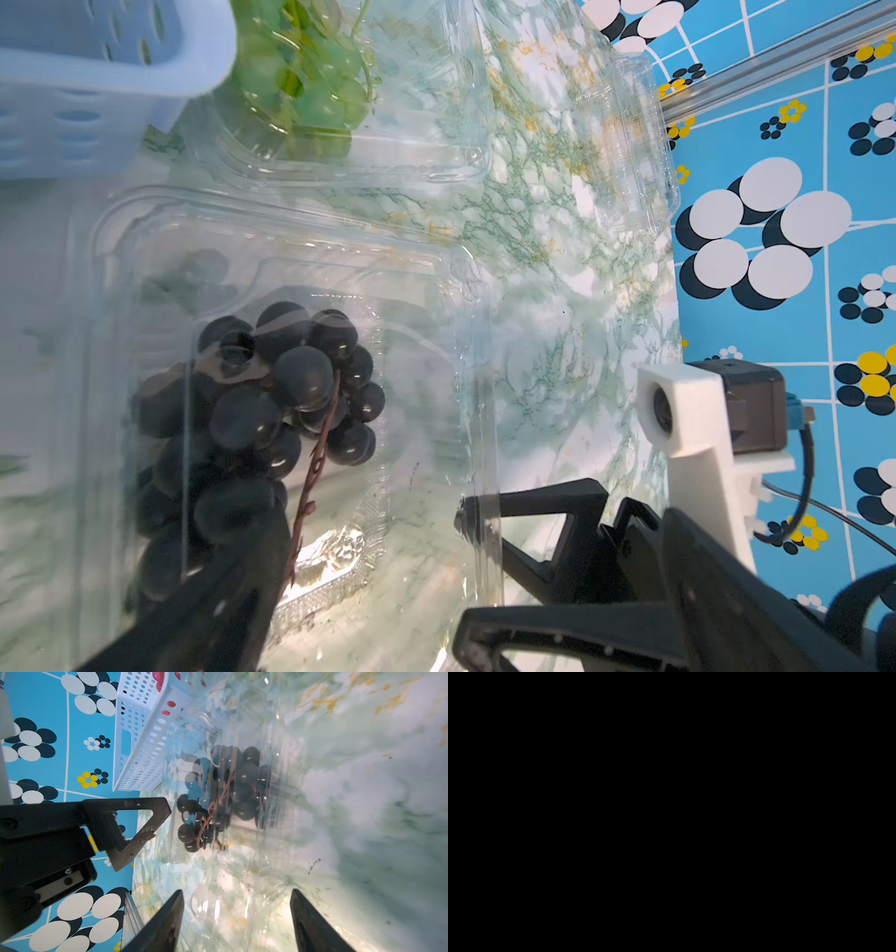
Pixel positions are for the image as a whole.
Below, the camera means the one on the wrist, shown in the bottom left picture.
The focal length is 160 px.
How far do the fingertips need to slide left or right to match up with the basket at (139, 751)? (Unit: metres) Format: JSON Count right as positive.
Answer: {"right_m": -0.139}
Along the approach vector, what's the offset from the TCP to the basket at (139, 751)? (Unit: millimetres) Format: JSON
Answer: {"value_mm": 178}
